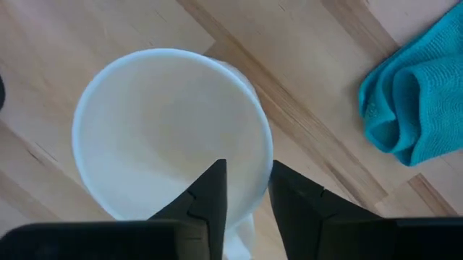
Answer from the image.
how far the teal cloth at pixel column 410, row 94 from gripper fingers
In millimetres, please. ~122 millimeters.
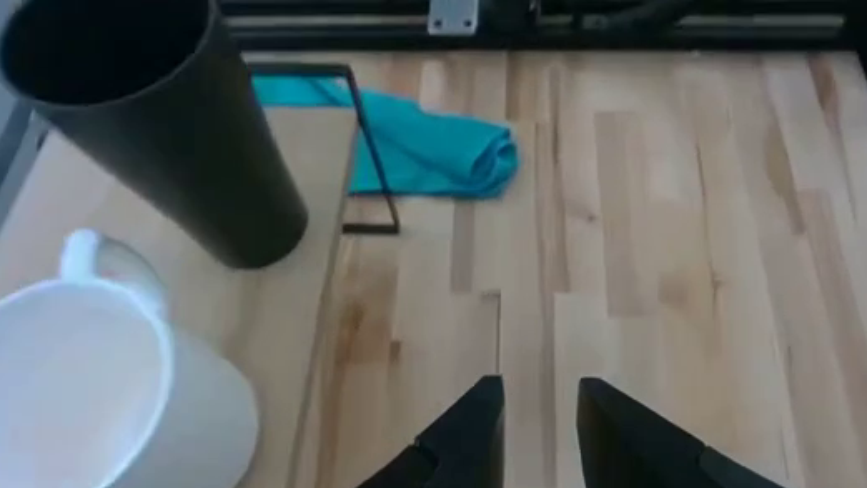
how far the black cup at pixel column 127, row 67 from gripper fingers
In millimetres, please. ~243 millimeters.
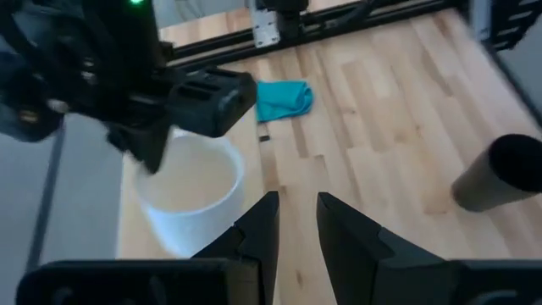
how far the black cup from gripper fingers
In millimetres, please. ~336 millimeters.
